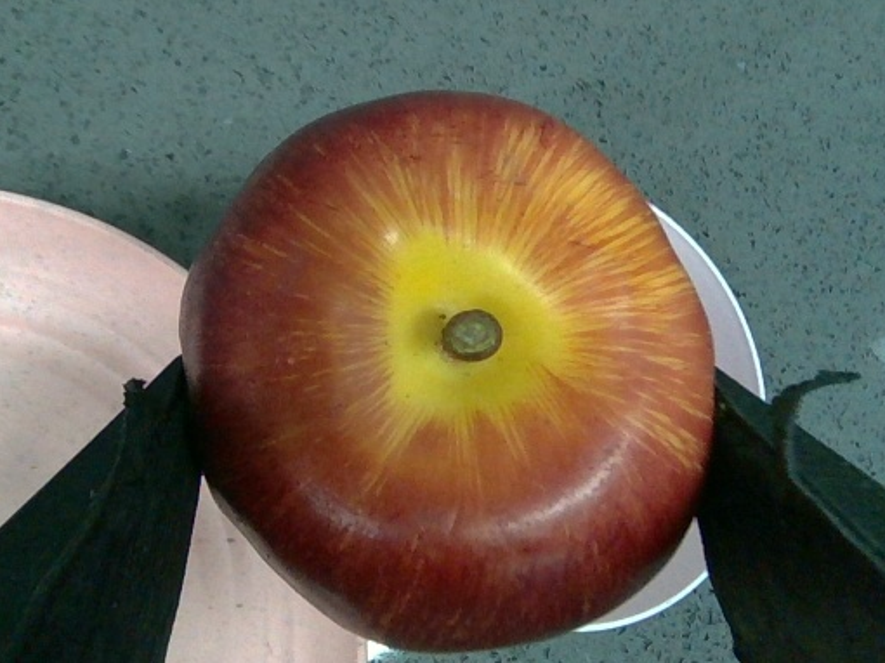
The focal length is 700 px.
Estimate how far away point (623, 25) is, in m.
0.285
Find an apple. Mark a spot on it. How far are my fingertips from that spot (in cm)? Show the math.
Where the fingertips would meet: at (440, 382), depth ~ 10.2 cm
Apple: at (450, 360), depth ~ 8.1 cm
Ahead = object depth - fingertip depth = 8.1 - 10.2 = -2.1 cm
Right of the fingertips ~ -0.1 cm
Down from the fingertips ~ -0.6 cm
Total distance = sqrt(ahead**2 + right**2 + down**2) = sqrt((-2.1)**2 + (-0.1)**2 + (-0.6)**2) = 2.2 cm
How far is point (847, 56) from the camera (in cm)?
31.0
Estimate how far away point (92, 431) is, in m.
0.182
